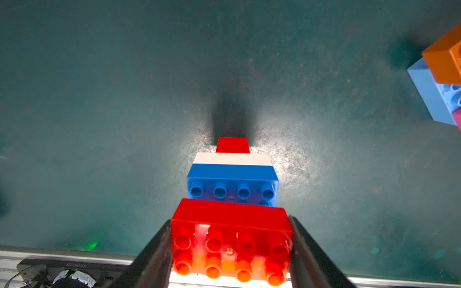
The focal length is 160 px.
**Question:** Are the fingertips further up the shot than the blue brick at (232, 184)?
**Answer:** no

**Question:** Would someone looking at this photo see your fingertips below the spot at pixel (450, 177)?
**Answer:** yes

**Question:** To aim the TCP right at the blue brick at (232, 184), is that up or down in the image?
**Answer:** up

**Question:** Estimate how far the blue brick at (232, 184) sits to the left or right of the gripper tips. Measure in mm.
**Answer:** 2 millimeters to the right

